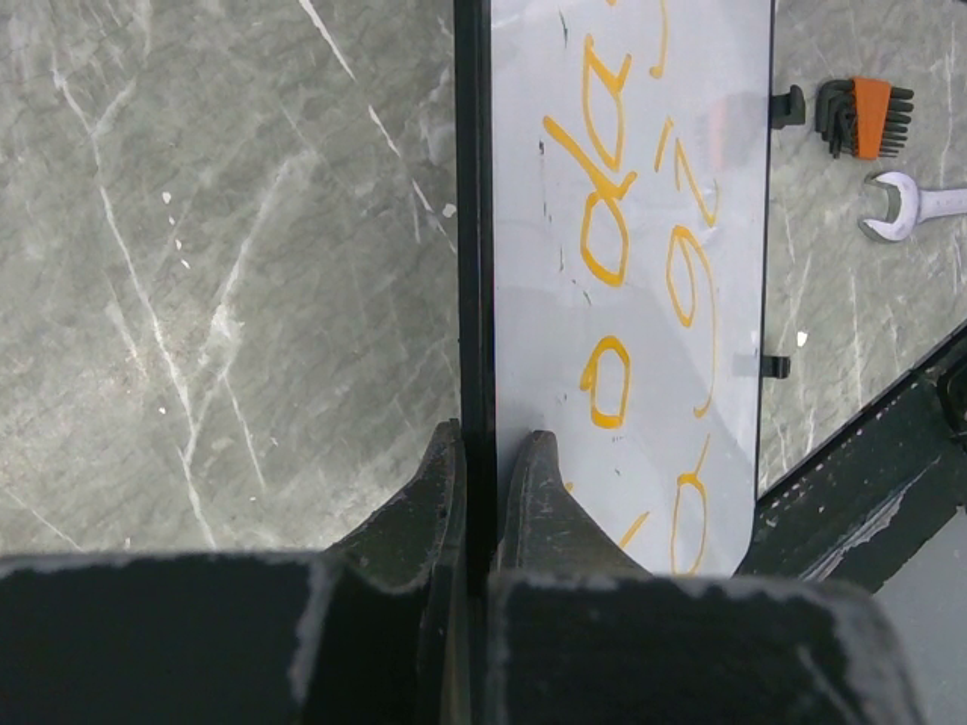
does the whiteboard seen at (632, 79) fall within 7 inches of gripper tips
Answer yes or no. yes
